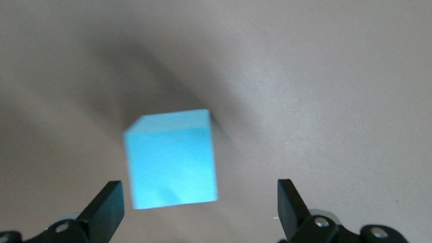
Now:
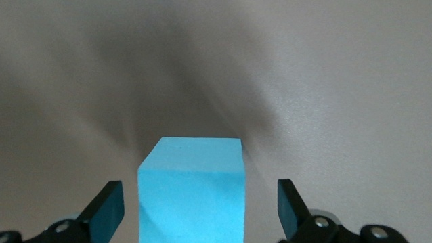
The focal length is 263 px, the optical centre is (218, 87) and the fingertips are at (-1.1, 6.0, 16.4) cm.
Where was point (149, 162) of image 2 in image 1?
[134, 130]
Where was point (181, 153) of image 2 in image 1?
[160, 123]
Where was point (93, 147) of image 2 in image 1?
[86, 135]
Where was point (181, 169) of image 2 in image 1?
[160, 130]
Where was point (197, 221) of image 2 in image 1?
[176, 169]
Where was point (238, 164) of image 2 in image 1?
[204, 123]
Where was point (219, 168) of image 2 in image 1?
[190, 126]
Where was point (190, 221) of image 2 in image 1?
[170, 170]
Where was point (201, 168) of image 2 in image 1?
[175, 128]
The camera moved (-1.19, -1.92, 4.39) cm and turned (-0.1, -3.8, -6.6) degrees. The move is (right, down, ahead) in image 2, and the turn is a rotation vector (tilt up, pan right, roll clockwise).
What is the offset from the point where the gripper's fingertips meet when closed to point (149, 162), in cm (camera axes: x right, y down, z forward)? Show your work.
Same point in image 1: (134, 130)
Lens distortion: small
With the camera's turn undone = (134, 130) rotated by (0.1, 3.8, 6.6) degrees = (149, 120)
Disparity in y = 120 - 162 = -42 px
Pixels from centre = 120 - 87 = 33 px
Depth = (focal length · move down - pixels from centre · move ahead) / disparity = (263 · (-1.92) - 33 · 4.39) / (-42) = (-504.96 - 144.87) / (-42) = -649.83 / (-42) = 15.5 cm
Right of the camera = (x - centre x) · depth / focal length = (149 - 218) · 15.5 / 263 = -4.1 cm
Down from the camera = (y - centre y) · depth / focal length = (162 - 87) · 15.5 / 263 = 4.4 cm
Offset = (right, down, depth) - fingertips = (-4.1, 4.4, 15.5) - (-1.1, 6.0, 16.4) = (-3.0, -1.6, -0.9) cm
Between the fingers? maybe
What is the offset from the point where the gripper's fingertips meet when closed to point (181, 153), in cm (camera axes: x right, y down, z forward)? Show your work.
Same point in image 1: (160, 123)
Lens distortion: small
With the camera's turn undone = (160, 123) rotated by (0.1, 3.8, 6.6) degrees = (174, 116)
Disparity in y = 116 - 153 = -37 px
Pixels from centre = 116 - 87 = 29 px
Depth = (focal length · move down - pixels from centre · move ahead) / disparity = (263 · (-1.92) - 29 · 4.39) / (-37) = (-504.96 - 127.31) / (-37) = -632.27 / (-37) = 17.1 cm
Right of the camera = (x - centre x) · depth / focal length = (181 - 218) · 17.1 / 263 = -2.4 cm
Down from the camera = (y - centre y) · depth / focal length = (153 - 87) · 17.1 / 263 = 4.3 cm
Offset = (right, down, depth) - fingertips = (-2.4, 4.3, 17.1) - (-1.1, 6.0, 16.4) = (-1.3, -1.7, 0.7) cm
Between the fingers? maybe
